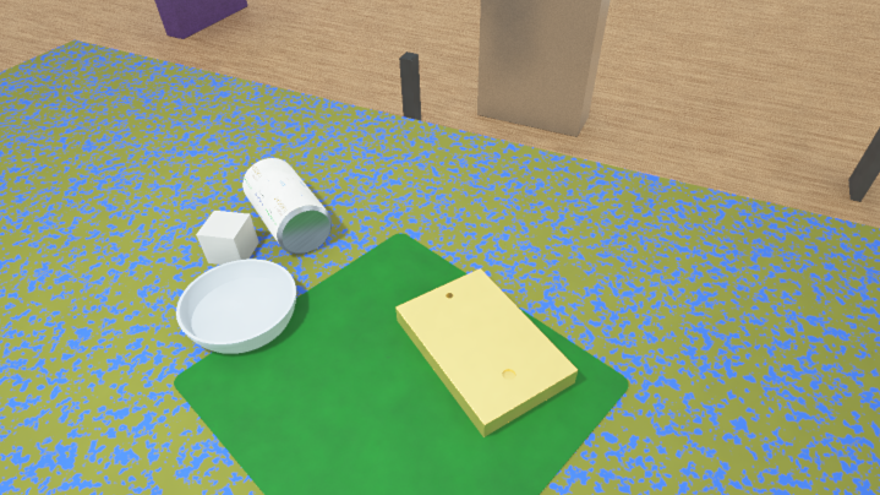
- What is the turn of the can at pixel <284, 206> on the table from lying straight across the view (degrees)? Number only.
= 57
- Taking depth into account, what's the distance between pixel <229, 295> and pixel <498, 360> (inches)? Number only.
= 11.8
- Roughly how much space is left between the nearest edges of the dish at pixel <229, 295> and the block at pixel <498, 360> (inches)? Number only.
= 4.1
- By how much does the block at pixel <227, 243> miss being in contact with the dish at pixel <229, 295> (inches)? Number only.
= 0.7
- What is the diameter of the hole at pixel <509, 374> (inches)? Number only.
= 0.5
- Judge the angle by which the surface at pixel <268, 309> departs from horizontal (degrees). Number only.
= 0
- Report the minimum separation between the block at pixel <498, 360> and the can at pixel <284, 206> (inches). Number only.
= 5.8
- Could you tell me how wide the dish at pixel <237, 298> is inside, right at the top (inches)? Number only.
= 4.4
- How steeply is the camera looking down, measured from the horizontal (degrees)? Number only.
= 42
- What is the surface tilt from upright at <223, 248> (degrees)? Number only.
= 0
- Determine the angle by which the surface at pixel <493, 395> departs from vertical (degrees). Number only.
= 90
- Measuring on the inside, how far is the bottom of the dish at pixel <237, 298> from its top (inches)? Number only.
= 0.8
